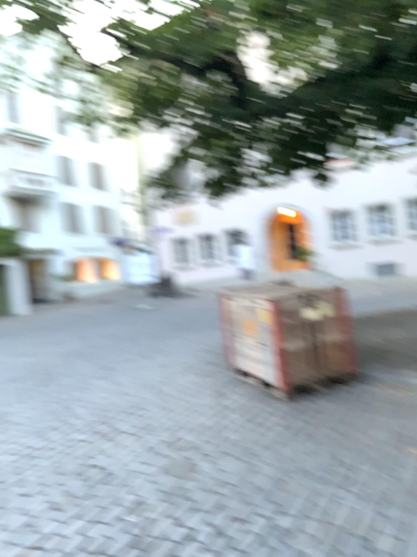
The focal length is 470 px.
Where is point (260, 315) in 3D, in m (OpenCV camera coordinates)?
(0.52, 0.42, 4.61)

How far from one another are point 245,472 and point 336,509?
2.27 feet

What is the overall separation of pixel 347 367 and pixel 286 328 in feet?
2.25

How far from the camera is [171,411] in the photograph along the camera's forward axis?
14.0 ft

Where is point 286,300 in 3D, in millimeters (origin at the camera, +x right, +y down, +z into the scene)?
(781, 274, 4609)

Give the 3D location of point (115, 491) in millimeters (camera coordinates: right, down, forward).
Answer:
(-579, 1372, 2930)

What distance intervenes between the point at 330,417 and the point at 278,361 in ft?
2.68

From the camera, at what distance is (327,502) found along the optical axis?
2516 mm

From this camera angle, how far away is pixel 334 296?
14.6 ft

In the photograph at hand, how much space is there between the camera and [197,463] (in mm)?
3180

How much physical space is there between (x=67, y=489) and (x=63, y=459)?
0.51 metres

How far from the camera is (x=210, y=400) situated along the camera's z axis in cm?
451

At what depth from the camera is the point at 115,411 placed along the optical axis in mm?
4387

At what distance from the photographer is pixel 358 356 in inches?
175

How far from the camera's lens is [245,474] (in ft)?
9.68

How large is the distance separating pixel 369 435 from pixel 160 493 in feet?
5.16

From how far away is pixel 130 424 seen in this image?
406cm
